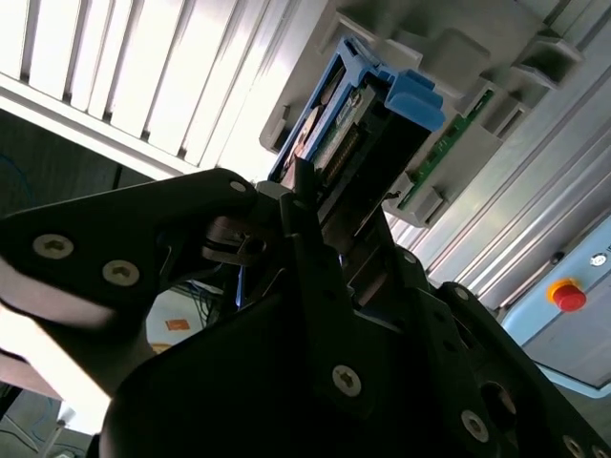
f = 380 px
Q1. Estimate the distance that separates the point at [56, 29] and the point at [351, 394]. Answer in inches.
A1. 16.1 inches

Q2. Give the depth of the point at [351, 394] relative to the camera. Answer in inches.
A2. 2.5 inches

Q3. For this image, determine the depth of the point at [527, 303]. Answer in inches.
A3. 17.0 inches

Q4. How far apart, point to point, are the point at [284, 78] and the point at [527, 303] in inches?
A4. 14.4 inches

Q5. The point at [284, 78] is how far from the camera in inches?
A5. 13.8 inches

Q6. How far does the point at [264, 41] lie from the point of view of this shot in inches?
A6. 13.2 inches

Q7. Distance of the point at [164, 323] from the lens in inches?
A7. 58.4 inches

Q8. Report the depth value at the point at [489, 268]. Answer in inches.
A8. 18.0 inches

